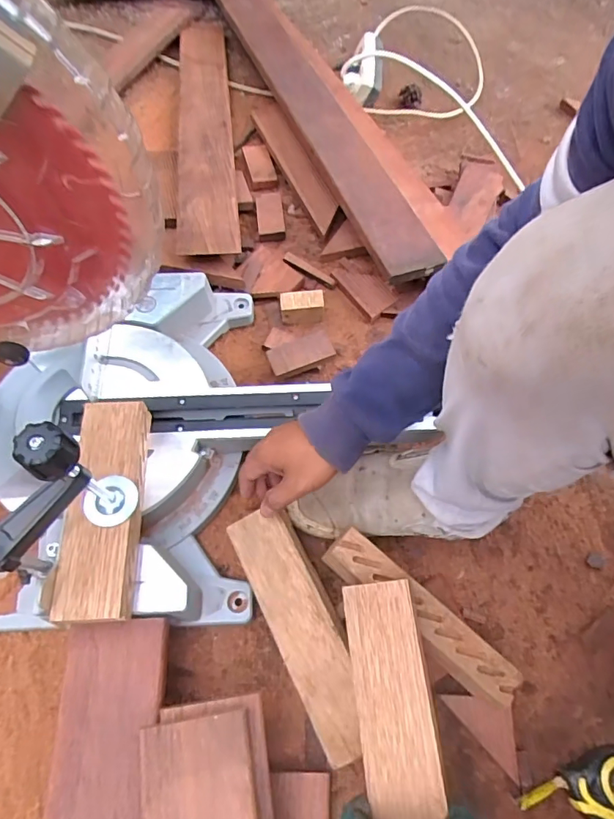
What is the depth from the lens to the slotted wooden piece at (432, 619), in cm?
48.8
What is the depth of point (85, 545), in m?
0.48
